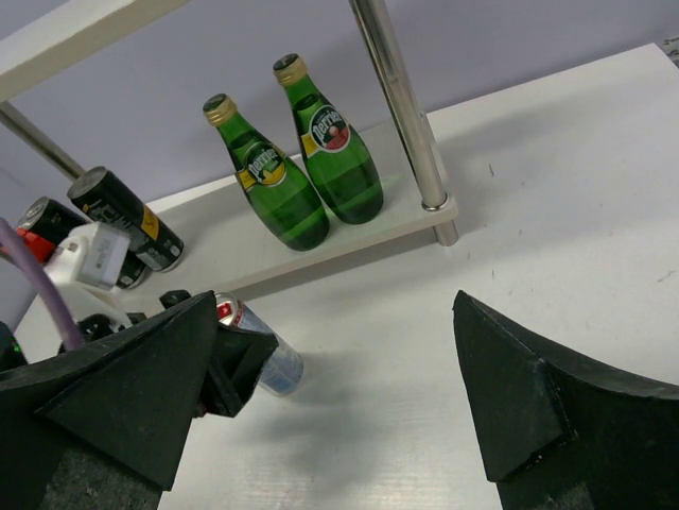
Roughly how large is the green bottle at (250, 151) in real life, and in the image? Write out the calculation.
True size ≈ 18.7 cm
Edge pixels: (212, 97), (316, 245)
Size in pixels = √((316 - 212)² + (245 - 97)²) = 181 px
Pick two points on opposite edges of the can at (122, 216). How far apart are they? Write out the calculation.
True size ≈ 15.1 cm
Edge pixels: (81, 176), (173, 266)
Size in pixels = √((173 - 81)² + (266 - 176)²) = 129 px
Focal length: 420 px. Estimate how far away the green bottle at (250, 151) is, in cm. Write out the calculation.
Distance from the camera = focal length × true size / size in pixels = 420 × 18.7 / 181 = 43.4 cm
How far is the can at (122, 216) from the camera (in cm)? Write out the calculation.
Distance from the camera = focal length × true size / size in pixels = 420 × 15.1 / 129 = 49.2 cm
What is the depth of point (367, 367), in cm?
43.3
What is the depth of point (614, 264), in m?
0.395
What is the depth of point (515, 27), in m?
0.563
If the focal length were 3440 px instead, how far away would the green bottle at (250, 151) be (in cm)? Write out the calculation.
Distance from the camera = focal length × true size / size in pixels = 3440 × 18.7 / 181 = 355.4 cm
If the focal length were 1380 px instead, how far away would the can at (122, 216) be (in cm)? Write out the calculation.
Distance from the camera = focal length × true size / size in pixels = 1380 × 15.1 / 129 = 161.5 cm
